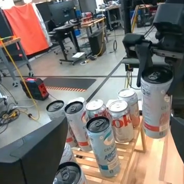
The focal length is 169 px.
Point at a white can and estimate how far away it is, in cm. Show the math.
Location: (156, 105)
Edge pixels: (142, 101), (170, 103)
Span in pixels = sqrt((170 - 142)**2 + (103 - 101)**2) = 28 px
Actual span ~ 5.1 cm
Depth = focal length * actual span / span in pixels = 169 * 5.1 / 28 = 30.8 cm
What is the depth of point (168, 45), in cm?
30.8
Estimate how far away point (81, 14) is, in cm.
455.2
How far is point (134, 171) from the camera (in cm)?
61.2
